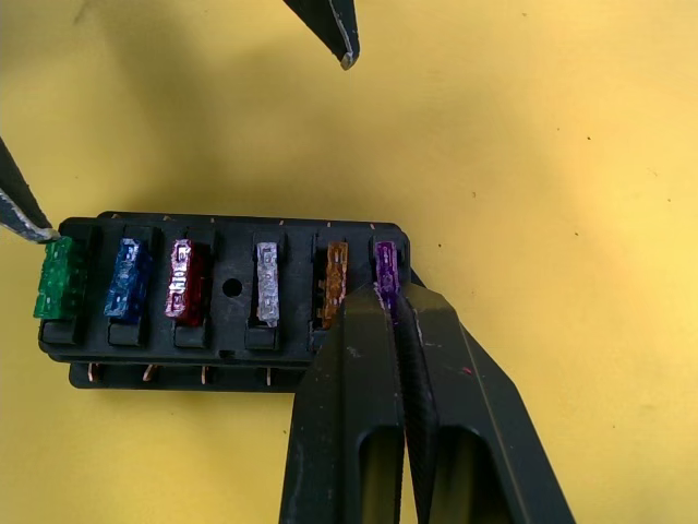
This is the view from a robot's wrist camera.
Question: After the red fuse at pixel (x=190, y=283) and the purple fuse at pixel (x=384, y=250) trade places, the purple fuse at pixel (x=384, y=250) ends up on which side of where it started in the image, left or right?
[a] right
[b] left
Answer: b

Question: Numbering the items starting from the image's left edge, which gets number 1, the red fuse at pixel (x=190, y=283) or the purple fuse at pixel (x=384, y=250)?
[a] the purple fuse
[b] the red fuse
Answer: b

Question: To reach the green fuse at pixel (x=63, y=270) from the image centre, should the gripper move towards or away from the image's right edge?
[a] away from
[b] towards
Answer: a

